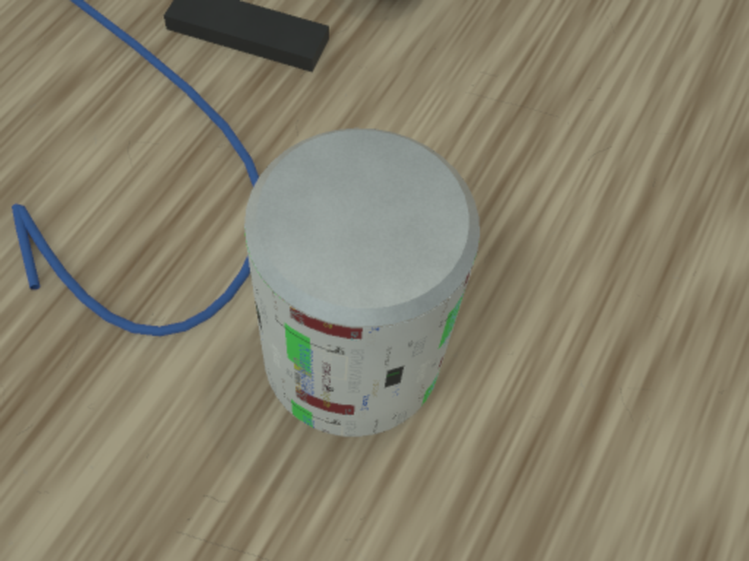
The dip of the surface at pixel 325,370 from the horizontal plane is 90°.
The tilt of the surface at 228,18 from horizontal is 0°.
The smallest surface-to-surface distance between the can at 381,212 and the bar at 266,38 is 4.8 inches.
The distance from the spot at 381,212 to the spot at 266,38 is 8.0 inches.
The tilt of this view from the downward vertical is 29°.
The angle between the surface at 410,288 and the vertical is 90°.
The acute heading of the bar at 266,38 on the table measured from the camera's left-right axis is 18°.
